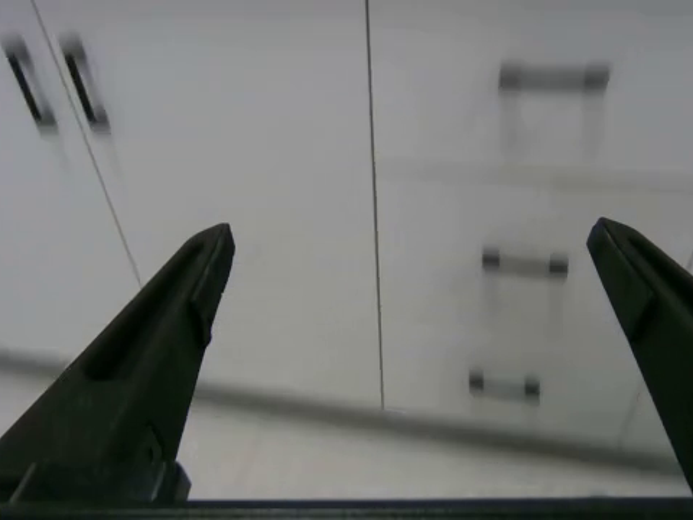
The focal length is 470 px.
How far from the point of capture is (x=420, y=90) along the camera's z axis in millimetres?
498

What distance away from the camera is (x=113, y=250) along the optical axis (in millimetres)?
726

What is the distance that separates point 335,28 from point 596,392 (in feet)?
1.921

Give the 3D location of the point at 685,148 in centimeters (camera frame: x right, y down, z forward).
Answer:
(34.5, -11.4, 45.8)

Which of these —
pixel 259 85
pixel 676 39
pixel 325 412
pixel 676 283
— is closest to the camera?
pixel 676 283

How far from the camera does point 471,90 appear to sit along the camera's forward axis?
48.5 centimetres

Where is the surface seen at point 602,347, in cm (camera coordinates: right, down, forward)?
(34.3, 11.7, 60.7)

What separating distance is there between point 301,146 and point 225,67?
0.382ft

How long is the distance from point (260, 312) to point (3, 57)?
445 mm

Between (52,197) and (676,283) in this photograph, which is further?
(52,197)

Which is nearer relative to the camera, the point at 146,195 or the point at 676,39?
the point at 676,39

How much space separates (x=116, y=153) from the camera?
636mm

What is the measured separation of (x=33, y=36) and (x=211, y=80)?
0.716 ft

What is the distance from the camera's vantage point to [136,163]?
63.6 cm

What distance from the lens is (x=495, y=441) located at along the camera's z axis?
806 millimetres

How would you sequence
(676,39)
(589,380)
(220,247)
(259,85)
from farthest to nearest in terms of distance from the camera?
(589,380), (259,85), (676,39), (220,247)

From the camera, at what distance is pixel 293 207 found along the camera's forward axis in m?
0.609

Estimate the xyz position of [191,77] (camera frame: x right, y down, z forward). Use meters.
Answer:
(-0.175, -0.207, 0.556)

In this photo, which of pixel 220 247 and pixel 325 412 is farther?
pixel 325 412

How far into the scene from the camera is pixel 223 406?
2.967 feet

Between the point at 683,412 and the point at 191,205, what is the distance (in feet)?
2.068

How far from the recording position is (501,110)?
1.597ft

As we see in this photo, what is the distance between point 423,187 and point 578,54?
0.206 m
